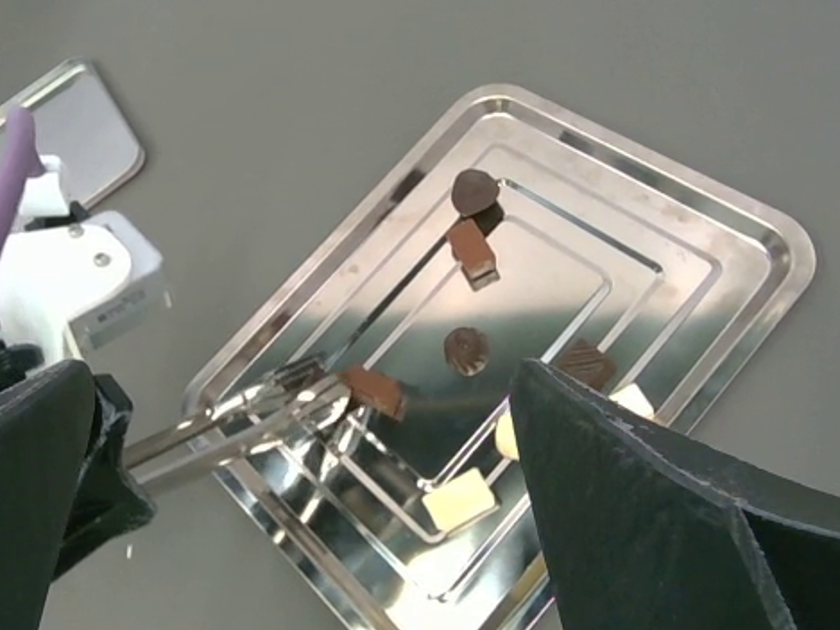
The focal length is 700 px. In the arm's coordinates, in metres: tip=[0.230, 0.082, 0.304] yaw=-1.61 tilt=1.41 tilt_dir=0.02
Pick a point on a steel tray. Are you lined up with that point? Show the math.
Steel tray: pixel (780, 240)
Where the gripper would land if lowered vertically: (469, 564)
Offset right in the picture ≈ 0.201 m
Offset up in the picture ≈ 0.167 m
Picture right, in the arm's axes = (cos(yaw), sin(yaw)) = (cos(-1.61), sin(-1.61)) = (-0.039, -0.999)
Picture up, in the arm's axes = (-sin(yaw), cos(yaw)) = (0.999, -0.039)
Move = offset right × picture right + offset up × picture up = 0.201 × (-0.039, -0.999) + 0.167 × (0.999, -0.039) = (0.159, -0.207) m
Target = tip + move = (0.230, 0.082) + (0.159, -0.207) = (0.389, -0.125) m
Distance to move = √(0.159² + (-0.207)²) = 0.261 m
Lined up (within 0.02 m)? 0.261 ≥ 0.02, so no
